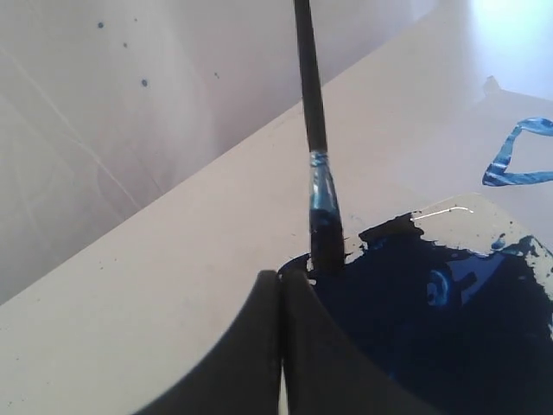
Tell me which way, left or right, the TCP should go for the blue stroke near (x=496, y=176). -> Right
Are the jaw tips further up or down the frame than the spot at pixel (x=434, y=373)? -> Up
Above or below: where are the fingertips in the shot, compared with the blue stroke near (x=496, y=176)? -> Below
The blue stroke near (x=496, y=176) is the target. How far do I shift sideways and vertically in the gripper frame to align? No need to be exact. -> Right: 0.24 metres and down: 0.08 metres
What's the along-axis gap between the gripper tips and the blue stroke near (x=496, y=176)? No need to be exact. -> About 0.35 metres
